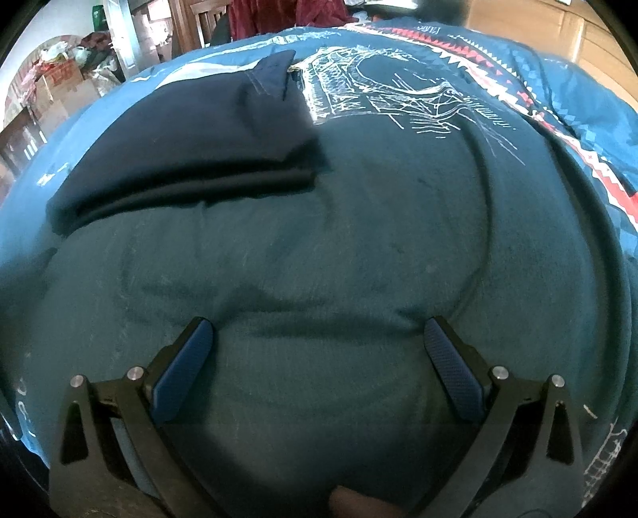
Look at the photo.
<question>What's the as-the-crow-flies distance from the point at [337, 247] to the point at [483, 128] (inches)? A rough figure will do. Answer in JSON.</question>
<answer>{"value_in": 6}</answer>
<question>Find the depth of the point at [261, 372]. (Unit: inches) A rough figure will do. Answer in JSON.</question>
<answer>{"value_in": 3}</answer>
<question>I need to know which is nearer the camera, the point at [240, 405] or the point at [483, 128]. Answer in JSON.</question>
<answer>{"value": "point at [240, 405]"}</answer>
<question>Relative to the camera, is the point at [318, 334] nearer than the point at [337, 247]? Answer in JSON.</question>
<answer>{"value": true}</answer>
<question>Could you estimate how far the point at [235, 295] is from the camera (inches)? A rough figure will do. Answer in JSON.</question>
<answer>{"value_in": 4}</answer>
